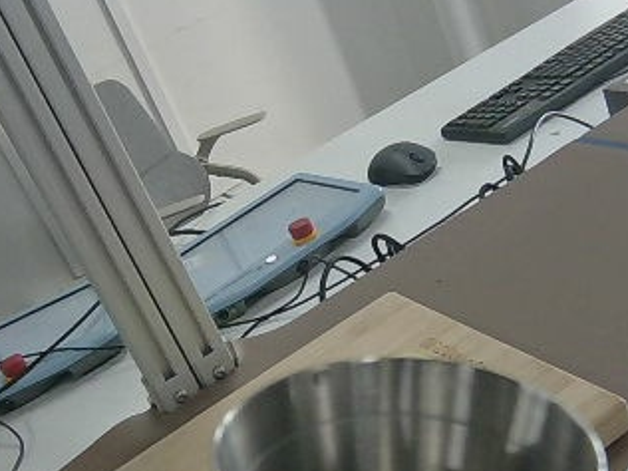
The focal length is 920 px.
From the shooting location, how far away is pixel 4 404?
1.045 metres

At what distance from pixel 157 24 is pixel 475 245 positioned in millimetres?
2044

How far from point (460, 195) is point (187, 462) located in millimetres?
593

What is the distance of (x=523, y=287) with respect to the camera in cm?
63.2

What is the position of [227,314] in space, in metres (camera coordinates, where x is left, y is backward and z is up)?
(0.095, -1.017, -0.088)

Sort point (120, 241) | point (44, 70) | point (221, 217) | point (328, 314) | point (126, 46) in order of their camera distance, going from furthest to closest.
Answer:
point (126, 46), point (221, 217), point (328, 314), point (120, 241), point (44, 70)

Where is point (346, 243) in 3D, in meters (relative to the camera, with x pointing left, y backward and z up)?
(-0.038, -1.065, -0.009)

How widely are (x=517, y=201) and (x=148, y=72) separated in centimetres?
199.1

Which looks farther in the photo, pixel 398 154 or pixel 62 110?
pixel 398 154

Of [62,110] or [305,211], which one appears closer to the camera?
[62,110]

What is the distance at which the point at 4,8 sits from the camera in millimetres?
572

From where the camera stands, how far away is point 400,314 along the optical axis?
0.630 m

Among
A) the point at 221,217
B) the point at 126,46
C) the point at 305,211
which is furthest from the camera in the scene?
the point at 126,46

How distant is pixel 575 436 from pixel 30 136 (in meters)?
0.476

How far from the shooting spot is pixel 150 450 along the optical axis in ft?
1.979

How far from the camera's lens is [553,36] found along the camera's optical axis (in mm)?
1506

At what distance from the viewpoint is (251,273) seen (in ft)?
3.410

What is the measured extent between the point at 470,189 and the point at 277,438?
904mm

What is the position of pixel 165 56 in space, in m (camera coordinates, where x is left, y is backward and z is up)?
(0.416, -2.616, 0.503)

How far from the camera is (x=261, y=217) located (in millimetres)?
1202

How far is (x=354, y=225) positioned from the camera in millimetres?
1073

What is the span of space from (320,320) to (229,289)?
0.344 meters
